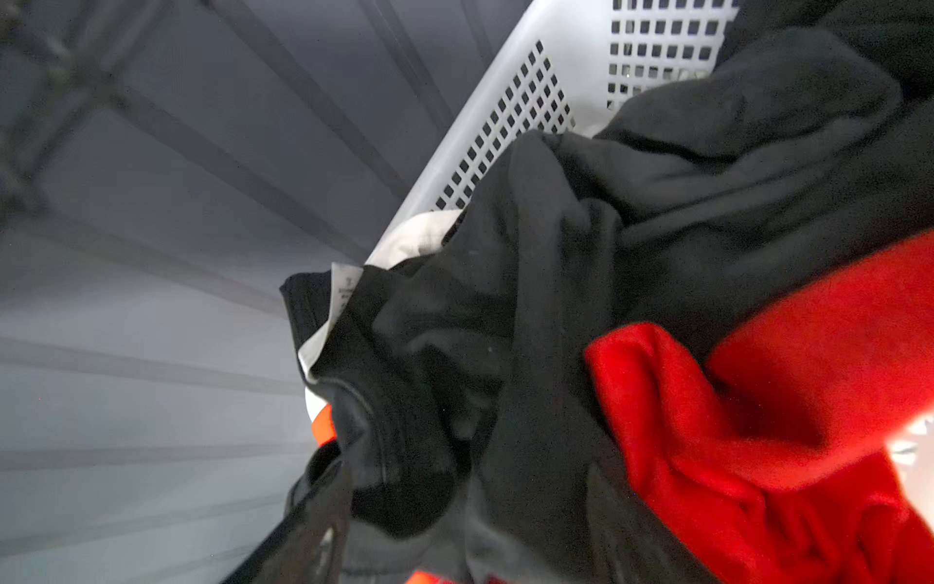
Prompt: Is the black t-shirt @ column 556, row 253 past the 0.04m mark from the gripper's fingertips when measured in a straight line?
Response: Yes

Prompt: Which way in the image, up or down, should the robot move the white perforated basket @ column 556, row 51 to put it at the black t-shirt @ column 556, row 253?
Response: down

Prompt: Tell me: right or left, which direction moves the gripper toward the white perforated basket @ column 556, row 51?
Response: right

Prompt: With the white perforated basket @ column 556, row 51 as the destination, does the black t-shirt @ column 556, row 253 travel closer to the camera or farther from the camera?
Response: farther

